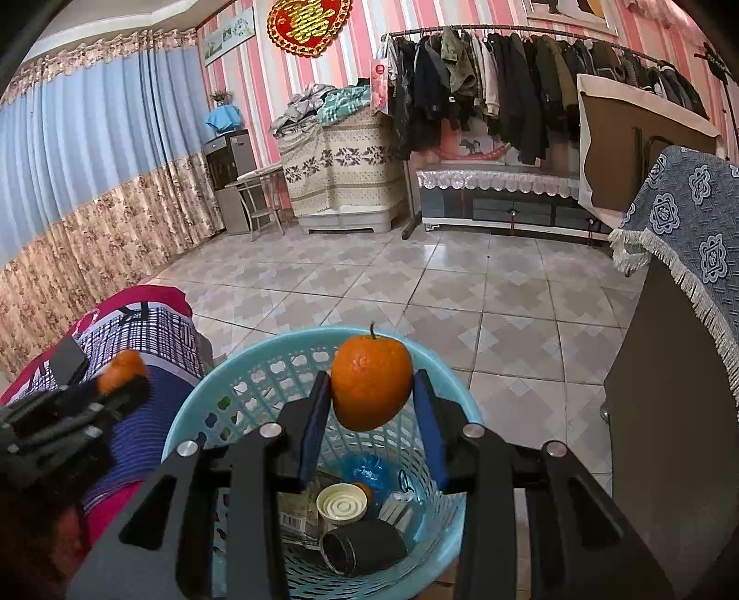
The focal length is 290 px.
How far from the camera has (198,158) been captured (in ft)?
7.351

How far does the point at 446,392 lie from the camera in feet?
0.660

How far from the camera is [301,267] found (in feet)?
5.359

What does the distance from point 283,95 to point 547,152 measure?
2173mm

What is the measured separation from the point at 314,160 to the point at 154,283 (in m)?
1.738

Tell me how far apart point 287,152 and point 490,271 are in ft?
5.093

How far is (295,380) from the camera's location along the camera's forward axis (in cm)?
28.9

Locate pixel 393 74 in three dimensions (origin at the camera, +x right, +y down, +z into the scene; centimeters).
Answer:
(12.6, -127.3, 120.0)

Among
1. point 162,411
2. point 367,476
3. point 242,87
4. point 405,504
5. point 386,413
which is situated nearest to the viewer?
point 386,413

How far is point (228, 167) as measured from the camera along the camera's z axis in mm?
2242

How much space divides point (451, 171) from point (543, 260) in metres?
0.744

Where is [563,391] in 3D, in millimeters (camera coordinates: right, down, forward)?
(569, 260, 671)

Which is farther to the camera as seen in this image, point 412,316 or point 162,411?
point 412,316

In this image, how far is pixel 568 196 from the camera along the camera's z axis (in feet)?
4.222

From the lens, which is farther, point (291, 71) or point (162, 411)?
point (291, 71)

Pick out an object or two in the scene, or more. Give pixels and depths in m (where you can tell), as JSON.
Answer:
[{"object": "loaded clothes rack", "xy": [531, 78]}, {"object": "dark cup", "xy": [364, 545], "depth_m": 0.211}, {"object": "white lid", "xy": [342, 504], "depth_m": 0.282}]

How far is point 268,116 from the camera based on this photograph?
209.0 cm

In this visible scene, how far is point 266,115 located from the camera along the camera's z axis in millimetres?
2087
